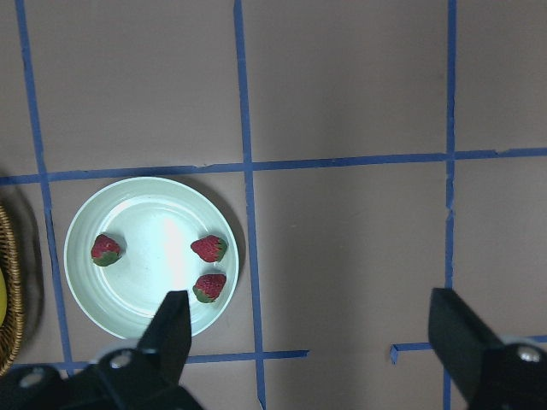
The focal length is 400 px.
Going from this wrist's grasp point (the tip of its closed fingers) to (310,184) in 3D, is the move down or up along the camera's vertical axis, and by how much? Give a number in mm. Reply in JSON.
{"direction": "up", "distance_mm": 61}

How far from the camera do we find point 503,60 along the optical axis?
0.453m

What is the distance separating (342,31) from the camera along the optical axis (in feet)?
1.453

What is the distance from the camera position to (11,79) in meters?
0.443

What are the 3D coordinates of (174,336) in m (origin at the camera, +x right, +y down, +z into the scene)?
(-0.033, 0.042, 0.126)

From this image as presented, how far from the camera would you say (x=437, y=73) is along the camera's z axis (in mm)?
453

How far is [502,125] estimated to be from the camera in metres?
0.465

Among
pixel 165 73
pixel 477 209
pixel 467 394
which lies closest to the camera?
pixel 467 394

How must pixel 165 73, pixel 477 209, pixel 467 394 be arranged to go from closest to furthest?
pixel 467 394 → pixel 165 73 → pixel 477 209

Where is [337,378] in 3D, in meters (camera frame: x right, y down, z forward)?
(0.072, 0.224, 0.509)

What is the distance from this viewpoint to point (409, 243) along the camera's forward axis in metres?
0.483

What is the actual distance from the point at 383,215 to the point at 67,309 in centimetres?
40.0

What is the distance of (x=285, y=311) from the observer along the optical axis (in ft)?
1.620

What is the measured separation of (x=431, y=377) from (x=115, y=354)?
511mm

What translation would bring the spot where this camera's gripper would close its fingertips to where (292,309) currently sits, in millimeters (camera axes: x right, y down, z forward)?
(4, 93, 334)

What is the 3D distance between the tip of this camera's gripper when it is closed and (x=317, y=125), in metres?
0.327

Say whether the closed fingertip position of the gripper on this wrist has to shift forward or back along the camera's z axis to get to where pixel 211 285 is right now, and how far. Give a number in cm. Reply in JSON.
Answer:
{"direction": "forward", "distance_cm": 29.5}

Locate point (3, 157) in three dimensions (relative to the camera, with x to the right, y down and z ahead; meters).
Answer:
(-0.317, -0.052, 0.456)

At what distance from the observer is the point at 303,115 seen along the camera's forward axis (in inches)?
17.98

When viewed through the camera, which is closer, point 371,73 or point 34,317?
point 371,73

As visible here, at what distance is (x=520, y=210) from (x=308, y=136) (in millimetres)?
273

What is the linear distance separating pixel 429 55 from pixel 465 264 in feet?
0.828

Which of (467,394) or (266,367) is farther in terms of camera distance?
(266,367)

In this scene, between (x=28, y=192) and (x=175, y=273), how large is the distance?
0.194 m

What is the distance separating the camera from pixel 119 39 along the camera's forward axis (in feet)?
1.443

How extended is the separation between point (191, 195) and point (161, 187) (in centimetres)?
3.7

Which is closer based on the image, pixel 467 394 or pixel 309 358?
pixel 467 394
